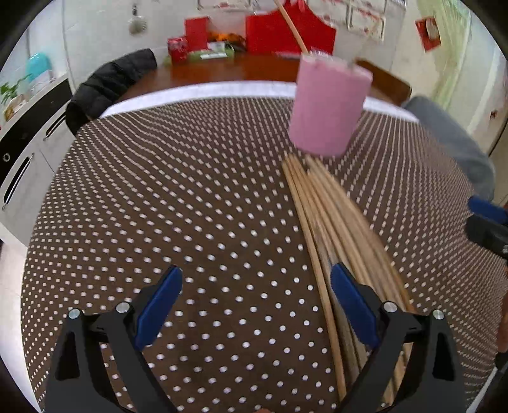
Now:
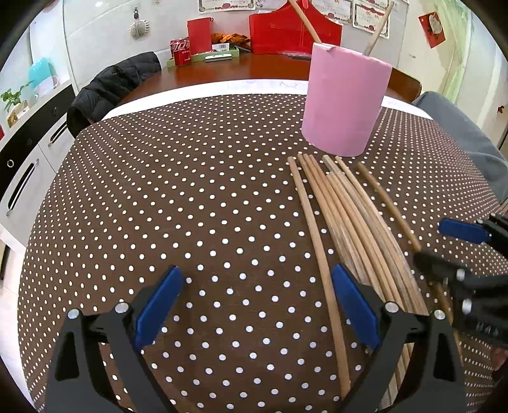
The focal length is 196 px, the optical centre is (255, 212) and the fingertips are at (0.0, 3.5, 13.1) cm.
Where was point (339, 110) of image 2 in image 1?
[322, 117]
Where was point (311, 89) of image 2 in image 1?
[298, 98]
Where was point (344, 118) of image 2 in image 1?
[326, 124]
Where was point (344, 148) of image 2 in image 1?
[326, 149]
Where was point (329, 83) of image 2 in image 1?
[313, 94]
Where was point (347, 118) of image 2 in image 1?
[328, 124]
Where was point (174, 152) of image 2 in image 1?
[172, 152]
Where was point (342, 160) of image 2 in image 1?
[324, 160]
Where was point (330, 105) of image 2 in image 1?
[314, 112]
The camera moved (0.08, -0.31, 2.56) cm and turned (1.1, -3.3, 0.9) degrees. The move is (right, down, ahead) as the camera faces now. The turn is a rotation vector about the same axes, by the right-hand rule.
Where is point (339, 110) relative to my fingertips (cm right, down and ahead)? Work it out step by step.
Same point in image 1: (322, 117)
Lens distortion: too large to triangulate
Depth ~ 14.9 cm
Right of the camera ~ 7.7 cm
Down from the camera ~ -9.3 cm
Offset = (right, down, depth) - fingertips = (7.7, -9.3, 14.9) - (0.0, 3.5, 13.1) = (7.7, -12.8, 1.8) cm
Would closing now pinch that exact spot? no
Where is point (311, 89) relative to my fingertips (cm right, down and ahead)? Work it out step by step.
Same point in image 1: (298, 98)
Lens distortion: too large to triangulate
Depth ~ 16.1 cm
Right of the camera ~ 5.6 cm
Down from the camera ~ -12.2 cm
Offset = (right, down, depth) - fingertips = (5.6, -12.2, 16.1) - (0.0, 3.5, 13.1) = (5.6, -15.7, 3.0) cm
Would closing now pinch that exact spot? no
